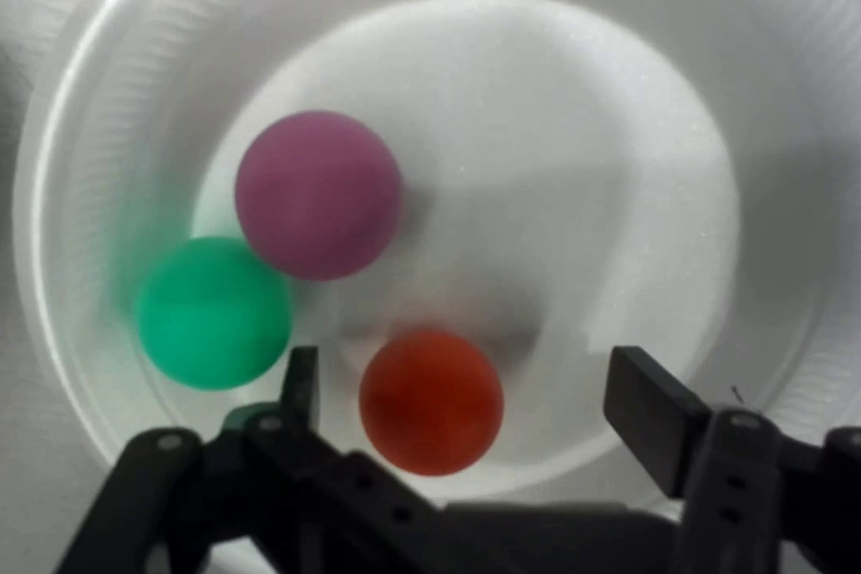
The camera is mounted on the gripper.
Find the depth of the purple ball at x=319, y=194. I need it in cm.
I'd say 13.8 centimeters.
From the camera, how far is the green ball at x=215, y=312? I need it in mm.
Estimated at 148 millimeters.
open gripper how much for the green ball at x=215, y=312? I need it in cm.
3.9 centimeters
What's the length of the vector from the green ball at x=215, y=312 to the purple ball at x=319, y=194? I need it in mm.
Around 39 millimeters.
